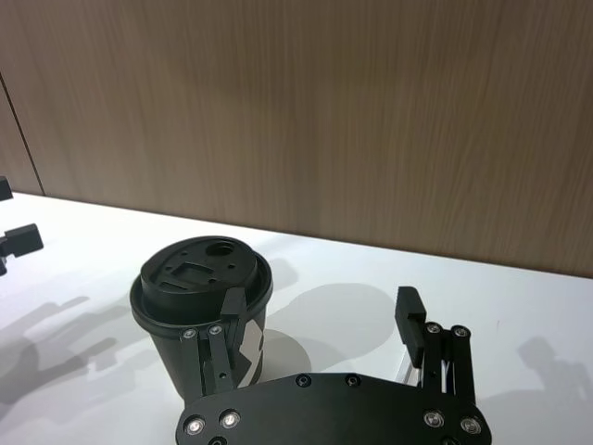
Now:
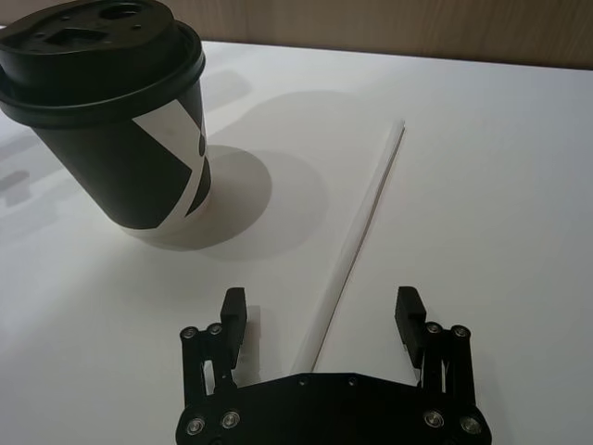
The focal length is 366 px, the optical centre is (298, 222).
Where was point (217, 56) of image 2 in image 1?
[271, 245]
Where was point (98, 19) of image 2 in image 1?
[205, 256]
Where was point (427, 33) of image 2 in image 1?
[444, 239]
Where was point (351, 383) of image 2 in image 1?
on the gripper
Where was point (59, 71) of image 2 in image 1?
[182, 302]
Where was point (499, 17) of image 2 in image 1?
[502, 232]
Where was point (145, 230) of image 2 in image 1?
hidden
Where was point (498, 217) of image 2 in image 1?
[512, 424]
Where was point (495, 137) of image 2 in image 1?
[507, 339]
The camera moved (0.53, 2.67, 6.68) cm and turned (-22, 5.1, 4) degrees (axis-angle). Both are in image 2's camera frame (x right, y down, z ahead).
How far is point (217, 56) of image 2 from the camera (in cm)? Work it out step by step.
In image 1: (271, 245)
Lens distortion: small
With the camera's turn undone = (271, 245) rotated by (22, -5.1, -4) degrees = (232, 103)
Parallax in y = 103 - 56 = 47 px
Pixels from centre = 103 - 222 = -119 px
Depth = (focal length × move down - pixels from centre × move ahead) / parallax = (366 × 2.67 - (-119) × 6.68) / 47 = (977.22 - (-794.92)) / 47 = 1772.14 / 47 = 37.7 cm
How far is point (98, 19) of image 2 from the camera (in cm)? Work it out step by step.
In image 1: (205, 256)
Lens distortion: small
With the camera's turn undone = (205, 256) rotated by (22, -5.1, -4) degrees = (163, 119)
Parallax in y = 119 - 19 = 100 px
Pixels from centre = 119 - 222 = -103 px
Depth = (focal length × move down - pixels from centre × move ahead) / parallax = (366 × 2.67 - (-103) × 6.68) / 100 = (977.22 - (-688.04)) / 100 = 1665.26 / 100 = 16.7 cm
